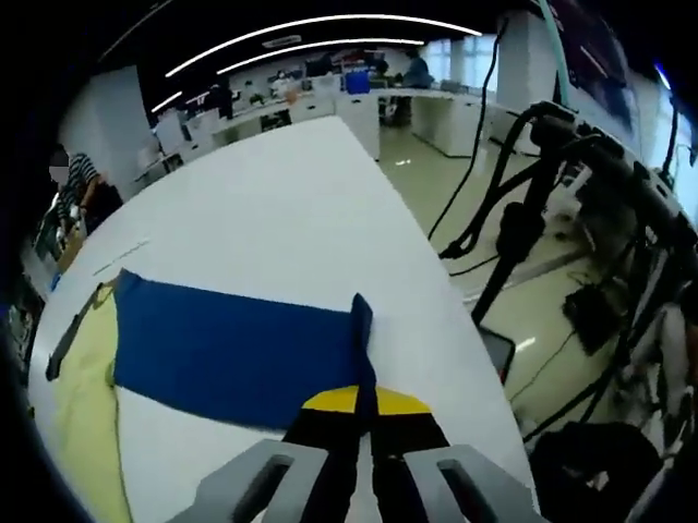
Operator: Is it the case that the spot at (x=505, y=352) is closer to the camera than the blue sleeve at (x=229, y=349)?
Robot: no
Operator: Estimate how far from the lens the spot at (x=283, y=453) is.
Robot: 5.1 centimeters
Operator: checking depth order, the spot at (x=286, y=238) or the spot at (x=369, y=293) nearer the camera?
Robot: the spot at (x=369, y=293)
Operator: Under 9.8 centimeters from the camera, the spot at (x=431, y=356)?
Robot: no
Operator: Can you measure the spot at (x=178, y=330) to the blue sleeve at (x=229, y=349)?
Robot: 6.2 centimeters
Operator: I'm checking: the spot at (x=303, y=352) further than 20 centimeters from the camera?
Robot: no
